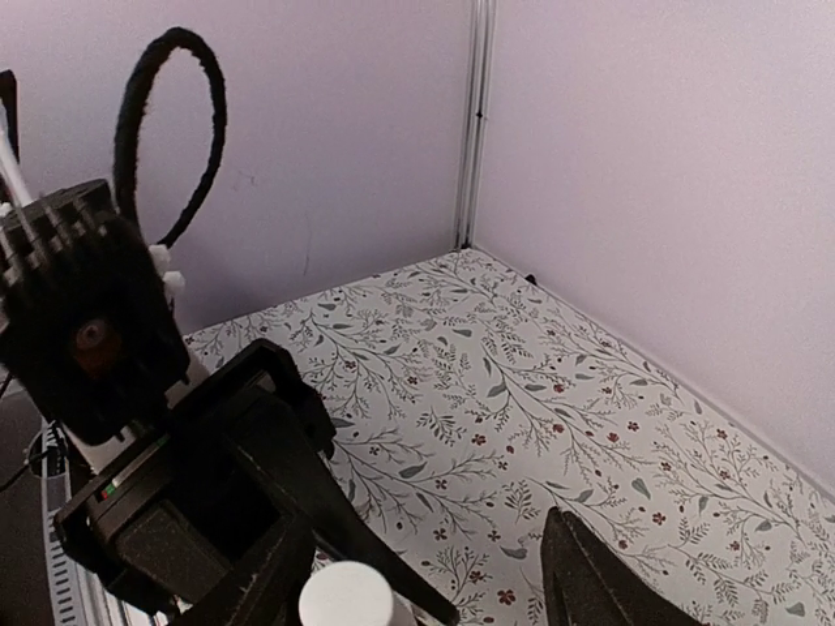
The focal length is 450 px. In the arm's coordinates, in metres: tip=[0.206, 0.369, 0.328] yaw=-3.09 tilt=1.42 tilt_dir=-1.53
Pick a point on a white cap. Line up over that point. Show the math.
White cap: pixel (346, 594)
Going straight down, the gripper lands: below the image
Offset right in the image ~ -0.013 m
Offset up in the image ~ -0.024 m (as if seen from straight overhead; perspective puts the point's pixel above the landing spot)
Image right, in the arm's axes = (cos(yaw), sin(yaw)) = (cos(-3.09), sin(-3.09)) = (-0.999, -0.052)
Image up, in the arm's axes = (-sin(yaw), cos(yaw)) = (0.052, -0.999)
Move = offset right * image right + offset up * image up = -0.013 * (-0.999, -0.052) + (-0.024) * (0.052, -0.999) = (0.012, 0.025) m
Target = tip + move = (0.206, 0.369) + (0.012, 0.025) = (0.218, 0.394) m
Distance to move = sqrt(0.012**2 + 0.025**2) = 0.028 m
Already lined up (within 0.02 m)? 0.028 >= 0.02, so no
